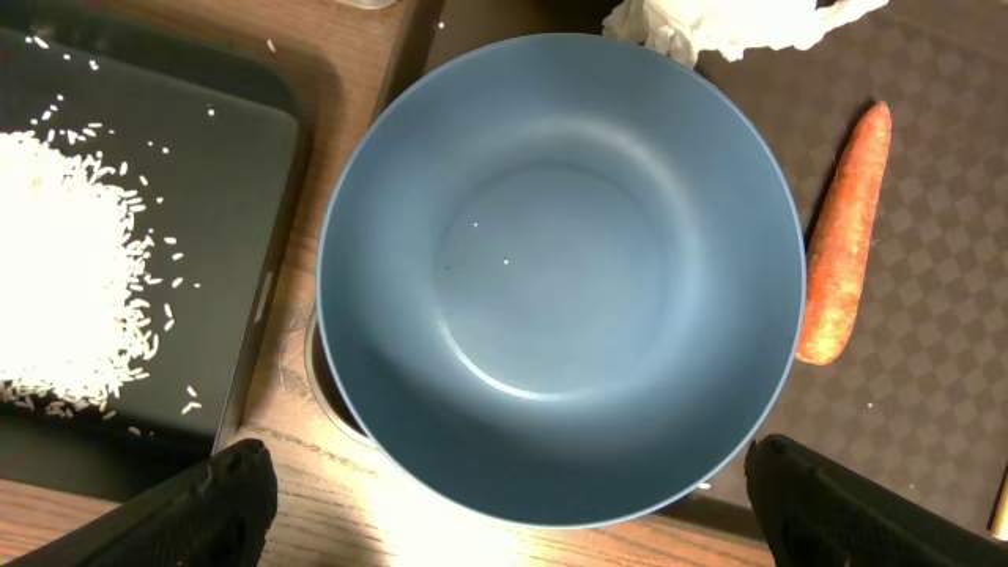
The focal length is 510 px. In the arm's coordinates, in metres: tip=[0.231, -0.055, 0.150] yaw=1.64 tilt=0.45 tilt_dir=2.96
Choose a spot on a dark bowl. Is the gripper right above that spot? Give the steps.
Dark bowl: at (561, 254)
Spot straight below the gripper: (469, 346)
Offset right in the image ≈ 0.045 m
Offset up in the image ≈ 0.046 m
Image right, in the arm's axes = (cos(yaw), sin(yaw)) = (cos(1.64), sin(1.64)) = (-0.069, 0.998)
Image up, in the arm's axes = (-sin(yaw), cos(yaw)) = (-0.998, -0.069)
Move = offset right · image right + offset up · image up = 0.045 · (-0.069, 0.998) + 0.046 · (-0.998, -0.069) = (-0.049, 0.042) m
Goal = tip + move = (0.231, -0.055) + (-0.049, 0.042) = (0.182, -0.013) m
Distance to move = √((-0.049)² + 0.042²) = 0.065 m
Lined up (within 0.02 m)? 0.065 ≥ 0.02, so no
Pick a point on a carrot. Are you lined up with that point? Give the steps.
Carrot: at (841, 238)
Spot straight below the gripper: (469, 346)
Offset right in the image ≈ 0.178 m
Offset up in the image ≈ 0.054 m
Image right, in the arm's axes = (cos(yaw), sin(yaw)) = (cos(1.64), sin(1.64)) = (-0.069, 0.998)
Image up, in the arm's axes = (-sin(yaw), cos(yaw)) = (-0.998, -0.069)
Move = offset right · image right + offset up · image up = 0.178 · (-0.069, 0.998) + 0.054 · (-0.998, -0.069) = (-0.066, 0.174) m
Goal = tip + move = (0.231, -0.055) + (-0.066, 0.174) = (0.165, 0.119) m
Distance to move = √((-0.066)² + 0.174²) = 0.186 m
Lined up (within 0.02 m)? 0.186 ≥ 0.02, so no
